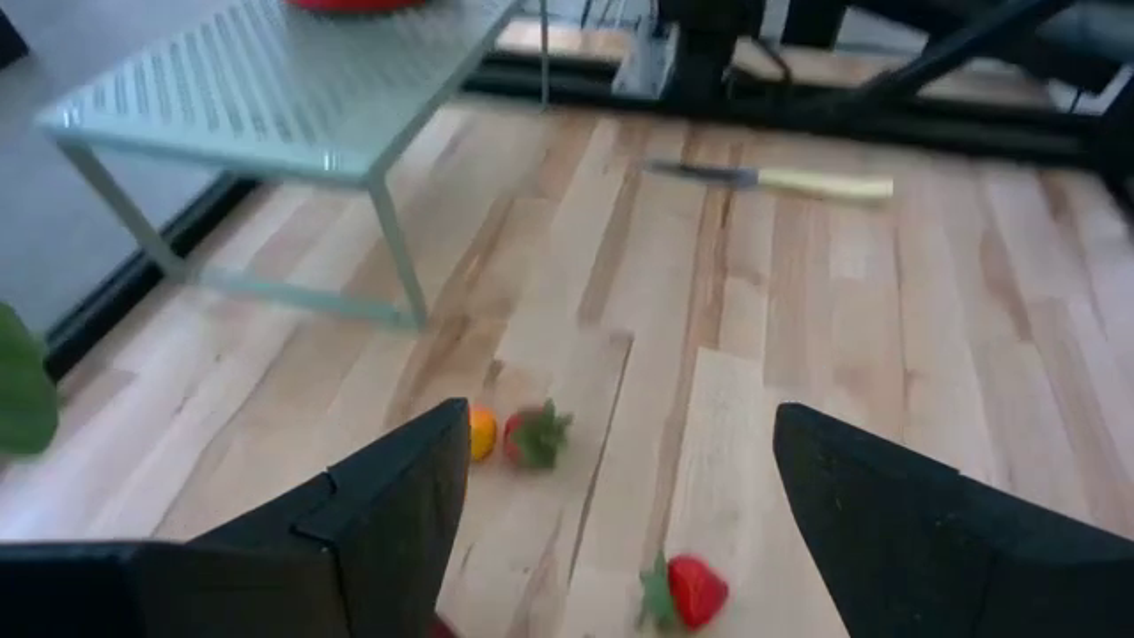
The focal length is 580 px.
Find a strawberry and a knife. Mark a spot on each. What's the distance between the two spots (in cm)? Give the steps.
Strawberry: pixel (534, 426), depth ≈ 31.5 cm
Knife: pixel (840, 186), depth ≈ 48.0 cm
Difference across the image ≈ 30.0 cm
Depth difference = 48.0 - 31.5 = 16.5 cm
Straight-line distance = √(difference across the image² + depth difference²) = √(30.0² + 16.5²) = 34.2 cm
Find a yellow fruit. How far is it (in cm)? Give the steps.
Position in the image: (486, 427)
Edge pixels: (482, 408), (482, 458)
Size in the image = 458 - 408 = 50 px
Real size ≈ 2.8 cm
Depth = focal length × real size / size in the image = 580 × 2.8 / 50 = 32.5 cm
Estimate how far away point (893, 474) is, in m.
0.07
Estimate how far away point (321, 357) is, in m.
0.38
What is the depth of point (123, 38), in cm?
260.8
